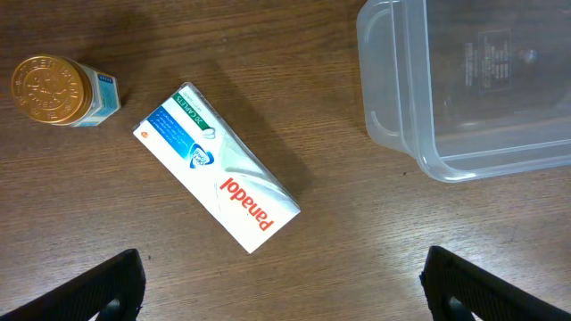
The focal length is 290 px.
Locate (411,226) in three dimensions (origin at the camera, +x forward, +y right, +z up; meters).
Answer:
(0.257, 0.111, -0.058)

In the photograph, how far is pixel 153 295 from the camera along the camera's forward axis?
0.24 m

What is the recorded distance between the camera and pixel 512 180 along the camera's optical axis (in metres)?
0.26

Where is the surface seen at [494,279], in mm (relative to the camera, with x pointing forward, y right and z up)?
(70, 51, -29)

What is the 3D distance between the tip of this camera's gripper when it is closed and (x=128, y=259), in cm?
4.8

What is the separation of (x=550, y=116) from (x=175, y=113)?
0.32 m

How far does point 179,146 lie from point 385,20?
18.6 cm

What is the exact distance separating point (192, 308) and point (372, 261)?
0.530 ft

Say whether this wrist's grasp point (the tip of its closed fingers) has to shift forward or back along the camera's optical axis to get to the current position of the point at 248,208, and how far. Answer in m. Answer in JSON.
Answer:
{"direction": "forward", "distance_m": 0.114}

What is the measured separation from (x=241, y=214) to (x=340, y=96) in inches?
4.75

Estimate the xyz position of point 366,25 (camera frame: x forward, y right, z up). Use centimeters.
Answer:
(22.7, 6.3, 10.7)

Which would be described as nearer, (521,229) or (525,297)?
(525,297)

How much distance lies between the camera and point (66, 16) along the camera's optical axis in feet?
0.67

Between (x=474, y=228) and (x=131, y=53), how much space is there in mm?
325

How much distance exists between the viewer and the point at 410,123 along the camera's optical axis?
14.8 cm

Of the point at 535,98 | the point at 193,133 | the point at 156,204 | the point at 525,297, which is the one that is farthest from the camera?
the point at 535,98

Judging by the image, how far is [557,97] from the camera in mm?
254

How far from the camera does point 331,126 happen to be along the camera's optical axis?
0.24m

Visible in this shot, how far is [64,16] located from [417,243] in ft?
1.10

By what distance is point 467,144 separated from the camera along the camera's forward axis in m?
0.25

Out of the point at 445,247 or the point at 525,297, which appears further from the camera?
the point at 445,247

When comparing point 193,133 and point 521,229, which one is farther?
point 521,229

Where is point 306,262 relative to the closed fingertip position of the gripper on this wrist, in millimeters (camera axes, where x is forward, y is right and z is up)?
(156, 18, -54)

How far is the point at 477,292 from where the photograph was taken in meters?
0.07

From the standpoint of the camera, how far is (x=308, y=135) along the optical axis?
235 mm

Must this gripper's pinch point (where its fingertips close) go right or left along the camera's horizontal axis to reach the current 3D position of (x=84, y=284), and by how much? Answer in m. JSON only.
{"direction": "left", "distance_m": 0.048}

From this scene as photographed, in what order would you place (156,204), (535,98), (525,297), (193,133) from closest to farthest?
(525,297), (193,133), (156,204), (535,98)
